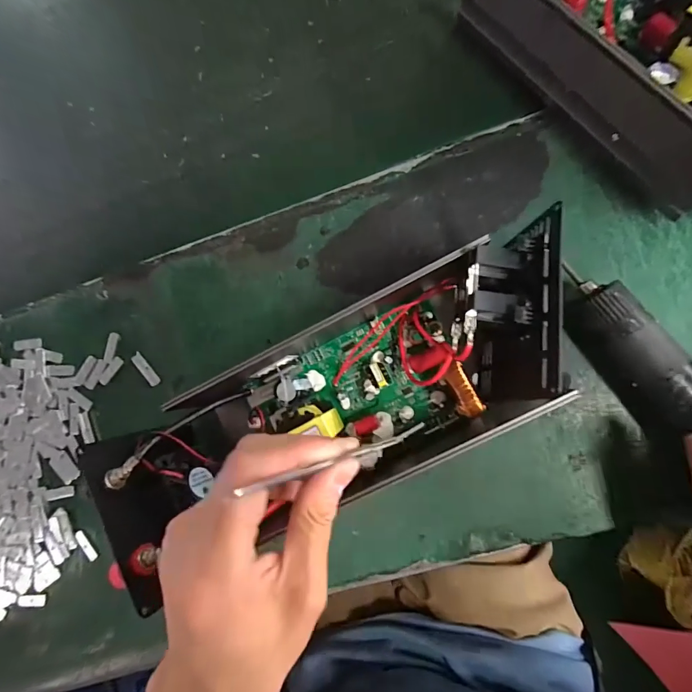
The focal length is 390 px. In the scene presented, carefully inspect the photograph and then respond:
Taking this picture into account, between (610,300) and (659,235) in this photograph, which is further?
(659,235)

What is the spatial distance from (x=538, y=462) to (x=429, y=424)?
81 millimetres

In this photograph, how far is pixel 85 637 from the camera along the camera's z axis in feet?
1.006

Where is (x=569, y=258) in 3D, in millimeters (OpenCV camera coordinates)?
(152, -60, 268)

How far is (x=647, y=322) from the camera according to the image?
0.771 feet

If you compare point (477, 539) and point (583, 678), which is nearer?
point (477, 539)

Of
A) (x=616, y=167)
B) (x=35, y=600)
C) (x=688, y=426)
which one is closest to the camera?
(x=688, y=426)

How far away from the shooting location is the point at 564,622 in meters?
0.368

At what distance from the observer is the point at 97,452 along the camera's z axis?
22.6 cm

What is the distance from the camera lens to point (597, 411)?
0.864 ft

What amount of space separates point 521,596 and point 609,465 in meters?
0.179

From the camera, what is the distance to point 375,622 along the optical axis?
358 millimetres

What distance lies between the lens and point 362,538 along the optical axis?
0.921ft

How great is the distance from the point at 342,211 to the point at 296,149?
0.240ft

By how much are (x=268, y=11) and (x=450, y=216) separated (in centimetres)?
23.5

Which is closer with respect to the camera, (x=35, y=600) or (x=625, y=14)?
(x=625, y=14)

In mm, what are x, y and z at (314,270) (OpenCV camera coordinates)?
(-24, -57, 296)

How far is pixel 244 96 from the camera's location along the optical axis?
1.067ft

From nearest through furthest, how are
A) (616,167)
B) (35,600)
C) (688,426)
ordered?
(688,426) < (616,167) < (35,600)

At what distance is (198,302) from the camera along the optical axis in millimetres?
309

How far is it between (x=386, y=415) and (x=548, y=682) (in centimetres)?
27.2

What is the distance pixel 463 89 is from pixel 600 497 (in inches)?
12.07

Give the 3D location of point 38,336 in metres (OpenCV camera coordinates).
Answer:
(-0.256, -0.008, 0.327)
